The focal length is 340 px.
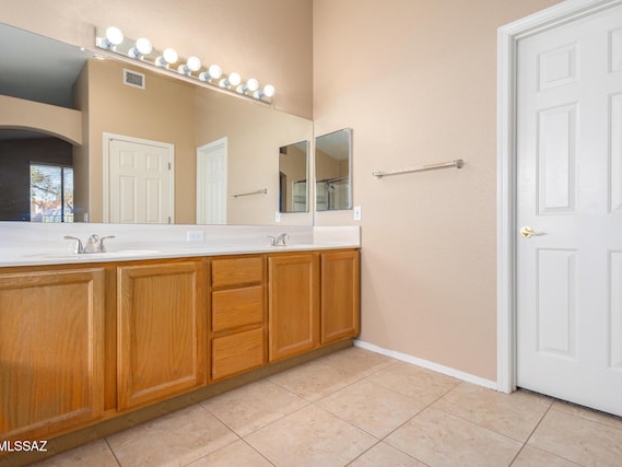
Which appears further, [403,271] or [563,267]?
[403,271]

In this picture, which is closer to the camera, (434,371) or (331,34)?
(434,371)

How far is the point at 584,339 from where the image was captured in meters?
1.75

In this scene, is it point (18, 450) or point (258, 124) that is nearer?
point (18, 450)

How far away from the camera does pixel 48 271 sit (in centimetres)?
128

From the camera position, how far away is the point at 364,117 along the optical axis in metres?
2.62

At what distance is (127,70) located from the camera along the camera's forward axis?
1.99m

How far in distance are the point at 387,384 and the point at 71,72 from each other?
2519 millimetres

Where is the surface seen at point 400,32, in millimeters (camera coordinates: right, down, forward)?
(630, -1418, 2390)

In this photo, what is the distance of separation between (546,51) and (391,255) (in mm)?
1461

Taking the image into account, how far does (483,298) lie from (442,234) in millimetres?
445

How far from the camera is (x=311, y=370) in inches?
88.9

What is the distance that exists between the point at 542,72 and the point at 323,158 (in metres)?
1.58

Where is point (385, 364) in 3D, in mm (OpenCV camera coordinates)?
(513, 909, 2346)

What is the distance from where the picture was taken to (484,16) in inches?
78.2

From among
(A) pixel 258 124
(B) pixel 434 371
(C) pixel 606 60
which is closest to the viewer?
(C) pixel 606 60

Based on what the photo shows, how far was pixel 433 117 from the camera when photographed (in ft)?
7.25

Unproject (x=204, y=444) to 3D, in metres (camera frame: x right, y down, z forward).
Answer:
(-0.47, 0.92, 1.46)

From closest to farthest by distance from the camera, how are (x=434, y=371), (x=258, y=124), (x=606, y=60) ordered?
(x=606, y=60) < (x=434, y=371) < (x=258, y=124)

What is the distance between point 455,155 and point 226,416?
197 centimetres

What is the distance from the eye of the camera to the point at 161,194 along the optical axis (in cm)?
211

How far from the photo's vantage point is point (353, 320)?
103 inches

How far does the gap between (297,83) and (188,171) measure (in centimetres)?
131
